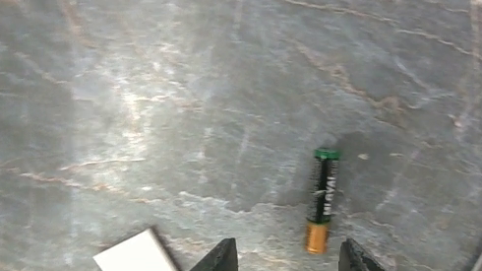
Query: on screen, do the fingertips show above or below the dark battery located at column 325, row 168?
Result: below
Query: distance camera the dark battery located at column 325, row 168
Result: ~16.6 centimetres
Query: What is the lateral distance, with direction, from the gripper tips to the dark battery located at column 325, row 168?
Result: right by 1.4 centimetres
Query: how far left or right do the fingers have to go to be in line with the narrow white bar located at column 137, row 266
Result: left by 6.6 centimetres
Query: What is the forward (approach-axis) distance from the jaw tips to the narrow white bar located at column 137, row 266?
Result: ~1.2 centimetres
